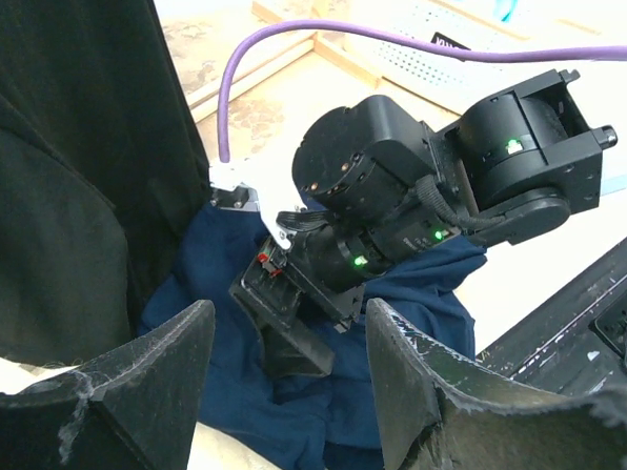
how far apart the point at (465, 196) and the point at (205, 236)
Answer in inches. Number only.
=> 11.0
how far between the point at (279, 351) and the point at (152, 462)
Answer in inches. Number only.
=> 9.1
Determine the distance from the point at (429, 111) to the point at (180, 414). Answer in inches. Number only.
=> 25.4
